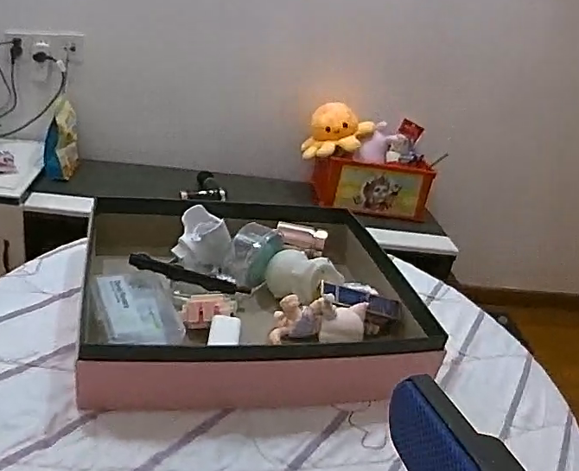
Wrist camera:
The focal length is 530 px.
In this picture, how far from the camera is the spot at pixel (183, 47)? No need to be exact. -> Close to 1.4 metres.
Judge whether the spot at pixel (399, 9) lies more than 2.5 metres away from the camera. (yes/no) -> no
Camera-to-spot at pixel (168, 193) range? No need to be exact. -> It's about 1.4 metres away.
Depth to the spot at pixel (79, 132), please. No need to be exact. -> Depth: 1.5 metres.
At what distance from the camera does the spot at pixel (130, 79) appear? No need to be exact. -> I'd say 1.5 metres.
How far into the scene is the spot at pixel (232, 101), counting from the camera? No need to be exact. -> Maybe 1.5 metres.
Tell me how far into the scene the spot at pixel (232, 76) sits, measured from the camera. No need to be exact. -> It's roughly 1.5 metres from the lens.
